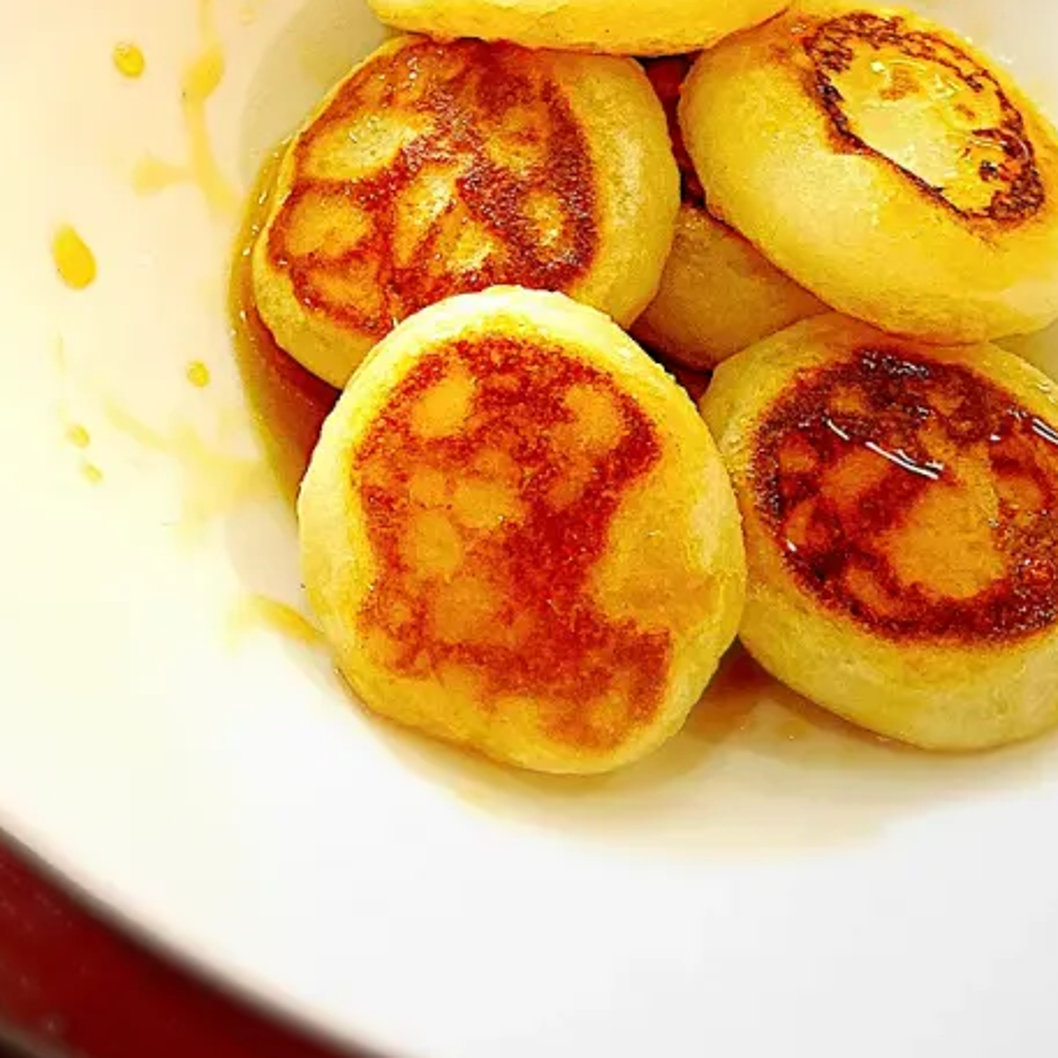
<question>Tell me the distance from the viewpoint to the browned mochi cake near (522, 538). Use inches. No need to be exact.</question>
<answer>Depth: 12 inches.</answer>
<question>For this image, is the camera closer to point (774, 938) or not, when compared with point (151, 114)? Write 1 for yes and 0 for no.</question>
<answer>1</answer>
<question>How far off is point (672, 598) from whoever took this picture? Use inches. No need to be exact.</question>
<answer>12 inches.</answer>
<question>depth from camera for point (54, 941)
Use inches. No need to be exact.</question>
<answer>About 12 inches.</answer>
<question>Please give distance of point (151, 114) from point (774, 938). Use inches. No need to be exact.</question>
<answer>roughly 4 inches</answer>
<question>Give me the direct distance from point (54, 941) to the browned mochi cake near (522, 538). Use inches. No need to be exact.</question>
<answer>roughly 2 inches</answer>
